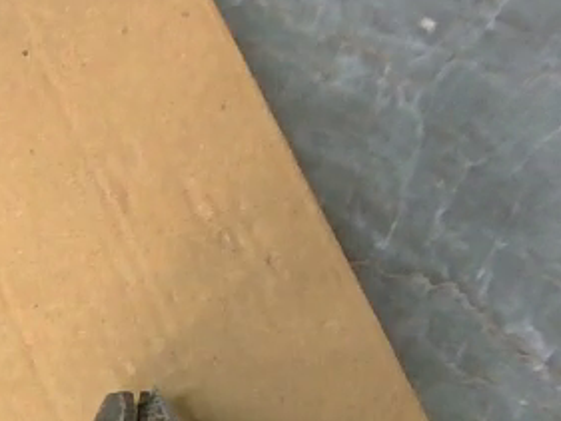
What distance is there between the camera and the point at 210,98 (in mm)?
164

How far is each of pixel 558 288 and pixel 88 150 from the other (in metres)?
0.117

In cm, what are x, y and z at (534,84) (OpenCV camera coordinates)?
(6.1, -3.0, 20.9)

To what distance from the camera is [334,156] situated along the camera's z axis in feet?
0.687

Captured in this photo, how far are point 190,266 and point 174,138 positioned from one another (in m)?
0.026

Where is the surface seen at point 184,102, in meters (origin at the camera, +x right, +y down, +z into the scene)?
(-0.020, -0.022, 0.163)

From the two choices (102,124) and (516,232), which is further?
(516,232)

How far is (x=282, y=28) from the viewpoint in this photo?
0.217m

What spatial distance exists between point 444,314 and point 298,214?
0.060 m

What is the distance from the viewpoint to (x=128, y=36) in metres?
0.165

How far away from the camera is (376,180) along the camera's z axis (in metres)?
0.207

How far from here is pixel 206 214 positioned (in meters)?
0.157

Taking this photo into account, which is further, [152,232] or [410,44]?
[410,44]

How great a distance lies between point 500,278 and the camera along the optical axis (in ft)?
0.658

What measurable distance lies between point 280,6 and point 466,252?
0.080 meters

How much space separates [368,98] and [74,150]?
0.084m

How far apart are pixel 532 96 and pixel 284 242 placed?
0.280ft

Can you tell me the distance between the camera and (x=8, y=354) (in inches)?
5.95

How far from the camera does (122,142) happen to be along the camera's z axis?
160 mm

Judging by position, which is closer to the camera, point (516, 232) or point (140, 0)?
point (140, 0)

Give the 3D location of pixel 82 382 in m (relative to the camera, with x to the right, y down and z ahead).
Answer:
(-0.039, 0.034, 0.150)
